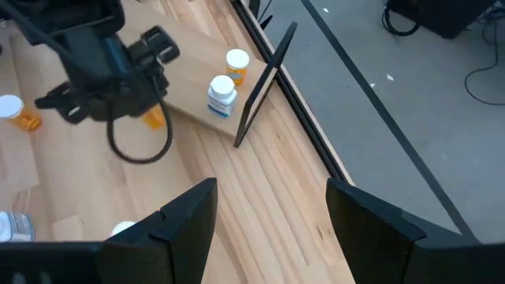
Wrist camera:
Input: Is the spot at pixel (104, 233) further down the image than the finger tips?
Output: yes
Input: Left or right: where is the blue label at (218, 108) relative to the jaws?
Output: left
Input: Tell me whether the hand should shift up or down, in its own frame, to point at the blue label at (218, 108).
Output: down
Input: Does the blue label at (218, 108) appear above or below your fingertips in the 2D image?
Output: above
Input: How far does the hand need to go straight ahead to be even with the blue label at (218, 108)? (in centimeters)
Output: 38.9
